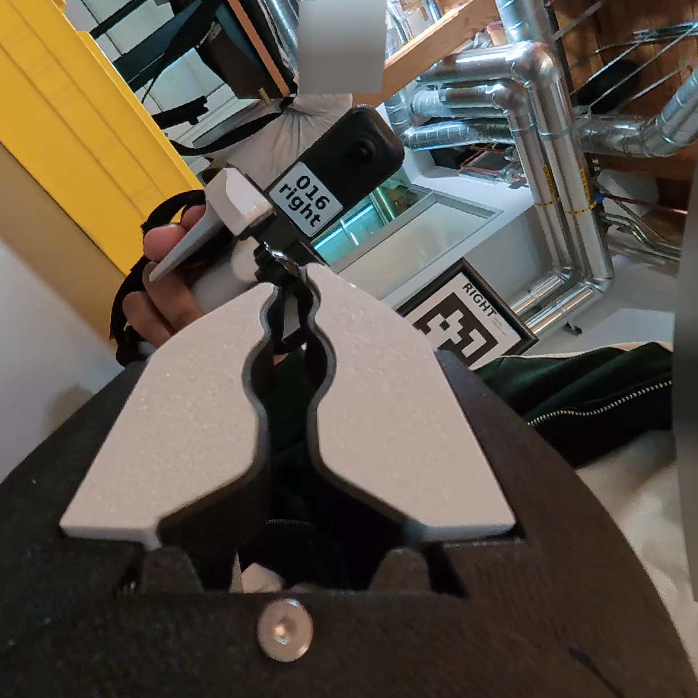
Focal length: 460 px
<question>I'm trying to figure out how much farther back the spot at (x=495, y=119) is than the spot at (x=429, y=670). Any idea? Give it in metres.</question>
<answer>Depth difference is 3.23 m.</answer>
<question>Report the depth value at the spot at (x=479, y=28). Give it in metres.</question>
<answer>Looks like 2.83 m.</answer>
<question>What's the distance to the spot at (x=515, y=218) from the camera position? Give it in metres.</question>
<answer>Looks like 3.31 m.</answer>
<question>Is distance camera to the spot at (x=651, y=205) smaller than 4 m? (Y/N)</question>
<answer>Y</answer>
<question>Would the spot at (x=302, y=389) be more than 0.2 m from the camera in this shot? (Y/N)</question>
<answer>Y</answer>
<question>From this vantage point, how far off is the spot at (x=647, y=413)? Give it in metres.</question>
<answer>0.35 m, roughly.</answer>
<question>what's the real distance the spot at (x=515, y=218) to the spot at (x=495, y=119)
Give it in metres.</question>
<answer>approx 0.71 m</answer>
